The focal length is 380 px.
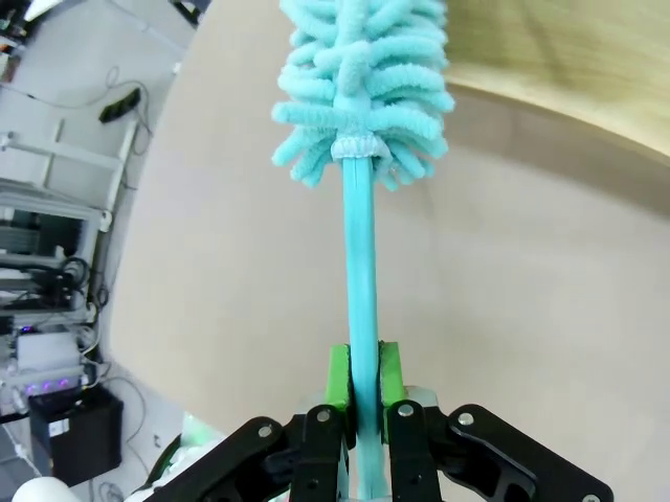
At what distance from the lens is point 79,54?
2.126m

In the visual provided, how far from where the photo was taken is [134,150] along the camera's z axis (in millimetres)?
1738

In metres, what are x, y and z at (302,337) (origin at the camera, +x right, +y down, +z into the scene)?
(-0.041, 0.085, 0.403)

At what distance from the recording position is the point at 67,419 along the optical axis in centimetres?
135.1

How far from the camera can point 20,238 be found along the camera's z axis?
1.500 meters

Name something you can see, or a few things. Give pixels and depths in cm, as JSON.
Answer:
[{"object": "teal fluffy duster", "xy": [361, 94], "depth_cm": 12.9}]

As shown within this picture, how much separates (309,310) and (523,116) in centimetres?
30.1

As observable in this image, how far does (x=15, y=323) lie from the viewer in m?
1.295

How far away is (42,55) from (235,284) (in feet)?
13.047

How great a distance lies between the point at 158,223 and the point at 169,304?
0.113m

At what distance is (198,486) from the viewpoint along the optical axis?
0.082 meters

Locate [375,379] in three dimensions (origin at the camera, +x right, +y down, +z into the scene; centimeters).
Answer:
(1.2, 4.3, 13.0)

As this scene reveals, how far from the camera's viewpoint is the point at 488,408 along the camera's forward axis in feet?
1.096

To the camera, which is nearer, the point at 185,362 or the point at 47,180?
the point at 185,362

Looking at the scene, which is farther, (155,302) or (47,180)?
(47,180)

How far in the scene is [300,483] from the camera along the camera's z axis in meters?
0.082

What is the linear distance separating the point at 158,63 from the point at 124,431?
80.29 inches

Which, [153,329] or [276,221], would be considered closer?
[276,221]
